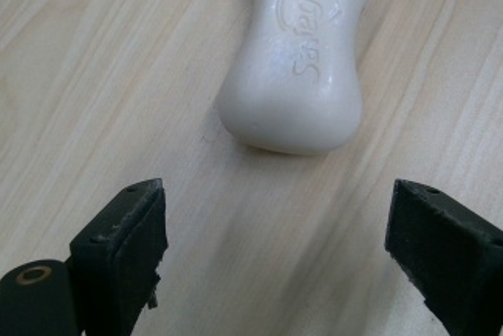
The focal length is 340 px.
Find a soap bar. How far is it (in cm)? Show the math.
Location: (294, 79)
Endpoints: (230, 68), (357, 76)
Span in pixels = √((357 - 230)² + (76 - 68)²) = 127 px
Actual span ≈ 4.4 cm
Depth = focal length × actual span / span in pixels = 340 × 4.4 / 127 = 11.8 cm
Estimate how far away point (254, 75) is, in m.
0.112
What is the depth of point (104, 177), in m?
0.145
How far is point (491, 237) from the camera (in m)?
0.066
